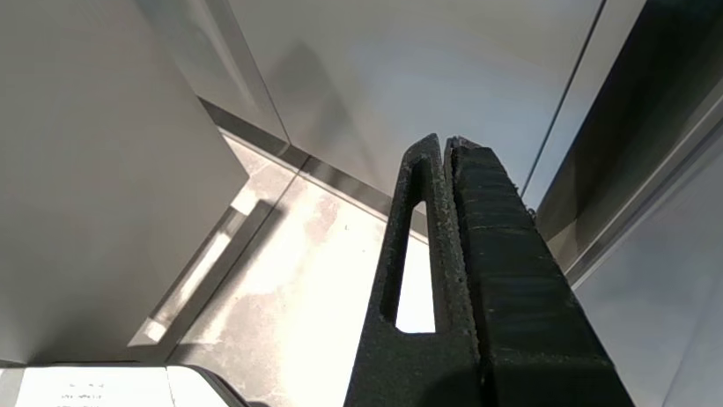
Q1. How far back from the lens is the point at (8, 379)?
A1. 57 centimetres

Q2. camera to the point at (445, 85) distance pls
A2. 47 centimetres

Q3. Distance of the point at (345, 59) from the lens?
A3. 53 centimetres

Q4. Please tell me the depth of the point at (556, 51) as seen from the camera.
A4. 37 centimetres

